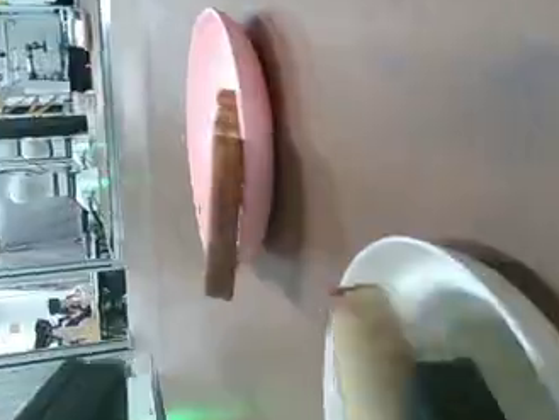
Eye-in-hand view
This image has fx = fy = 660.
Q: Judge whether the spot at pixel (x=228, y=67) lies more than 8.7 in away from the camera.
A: yep
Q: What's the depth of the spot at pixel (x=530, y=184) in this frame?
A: 7.4 in
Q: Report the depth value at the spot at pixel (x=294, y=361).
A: 17.1 in
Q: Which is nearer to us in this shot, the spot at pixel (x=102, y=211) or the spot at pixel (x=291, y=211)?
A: the spot at pixel (x=291, y=211)
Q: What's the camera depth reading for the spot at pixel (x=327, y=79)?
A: 13.1 in
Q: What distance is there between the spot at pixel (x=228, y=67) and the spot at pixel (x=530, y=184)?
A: 13.5 in
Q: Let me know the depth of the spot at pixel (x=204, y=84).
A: 21.2 in
